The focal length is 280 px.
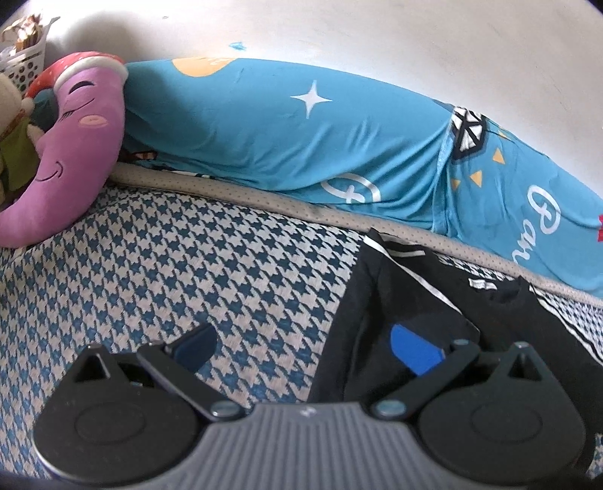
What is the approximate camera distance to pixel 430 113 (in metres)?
0.29

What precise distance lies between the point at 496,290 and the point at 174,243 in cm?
39.0

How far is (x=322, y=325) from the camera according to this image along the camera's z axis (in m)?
0.25

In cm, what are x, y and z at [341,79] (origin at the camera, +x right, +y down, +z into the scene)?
(4.2, -22.9, 30.1)

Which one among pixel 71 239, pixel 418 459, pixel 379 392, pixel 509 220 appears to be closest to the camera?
pixel 418 459

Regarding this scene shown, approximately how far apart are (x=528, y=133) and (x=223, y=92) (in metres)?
0.47

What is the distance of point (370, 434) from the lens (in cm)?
5.1

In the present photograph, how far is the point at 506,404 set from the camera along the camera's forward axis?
51 millimetres

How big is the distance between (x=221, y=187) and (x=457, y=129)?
316 millimetres

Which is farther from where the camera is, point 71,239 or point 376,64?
point 376,64

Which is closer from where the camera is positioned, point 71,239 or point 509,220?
point 71,239

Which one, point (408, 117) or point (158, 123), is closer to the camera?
point (408, 117)

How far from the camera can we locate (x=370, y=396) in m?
0.19

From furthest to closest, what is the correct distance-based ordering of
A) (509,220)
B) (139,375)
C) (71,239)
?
(509,220) → (71,239) → (139,375)

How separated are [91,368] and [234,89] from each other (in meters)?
0.36

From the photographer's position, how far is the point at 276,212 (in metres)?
0.35

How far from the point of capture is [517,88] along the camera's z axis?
0.28 metres

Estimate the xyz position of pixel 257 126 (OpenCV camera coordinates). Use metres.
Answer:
(-0.066, -0.174, 0.333)

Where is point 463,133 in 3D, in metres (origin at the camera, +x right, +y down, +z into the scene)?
(0.196, -0.160, 0.289)

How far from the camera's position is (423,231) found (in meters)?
0.34

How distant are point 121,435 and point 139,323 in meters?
0.22

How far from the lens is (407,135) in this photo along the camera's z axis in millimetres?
305

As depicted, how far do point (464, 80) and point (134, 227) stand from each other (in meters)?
0.49
